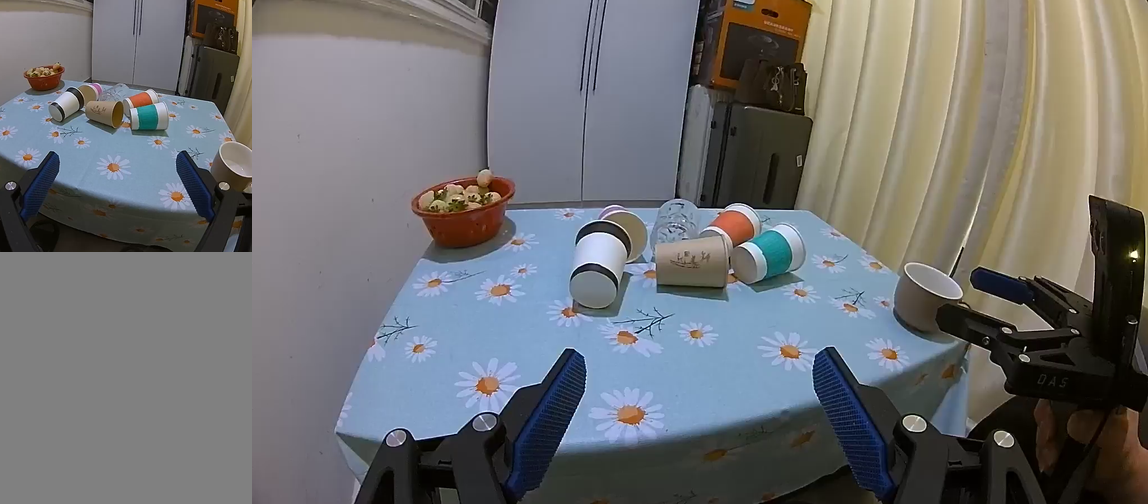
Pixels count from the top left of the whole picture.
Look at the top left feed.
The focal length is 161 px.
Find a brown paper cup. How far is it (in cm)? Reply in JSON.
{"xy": [104, 113], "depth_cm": 39.7}
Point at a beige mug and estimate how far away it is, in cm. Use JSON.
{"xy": [236, 166], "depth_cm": 23.9}
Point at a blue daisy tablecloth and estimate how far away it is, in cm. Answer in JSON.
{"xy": [118, 146], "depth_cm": 35.9}
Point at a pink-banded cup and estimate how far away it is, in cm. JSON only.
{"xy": [90, 92], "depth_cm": 49.1}
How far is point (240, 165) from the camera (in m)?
0.23
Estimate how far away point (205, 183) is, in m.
0.07
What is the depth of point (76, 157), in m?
0.32
